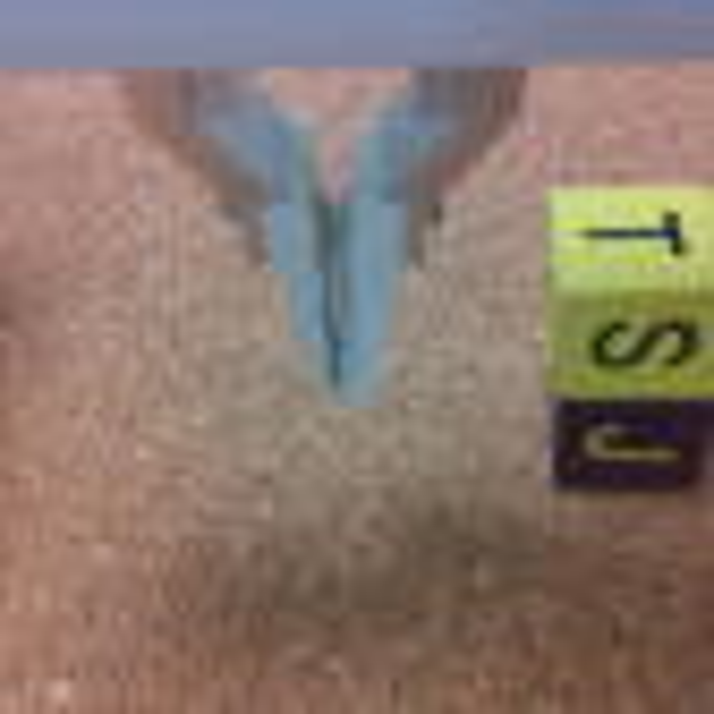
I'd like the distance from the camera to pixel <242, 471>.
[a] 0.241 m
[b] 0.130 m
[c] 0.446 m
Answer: a
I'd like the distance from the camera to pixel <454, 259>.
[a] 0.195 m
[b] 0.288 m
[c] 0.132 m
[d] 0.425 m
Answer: b
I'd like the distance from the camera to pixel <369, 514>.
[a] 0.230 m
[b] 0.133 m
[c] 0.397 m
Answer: a
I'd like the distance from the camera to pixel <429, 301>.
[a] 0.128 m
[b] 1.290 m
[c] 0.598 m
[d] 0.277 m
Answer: d
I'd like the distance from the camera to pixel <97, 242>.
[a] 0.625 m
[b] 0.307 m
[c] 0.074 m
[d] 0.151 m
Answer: b
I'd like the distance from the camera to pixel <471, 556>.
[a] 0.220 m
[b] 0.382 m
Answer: a
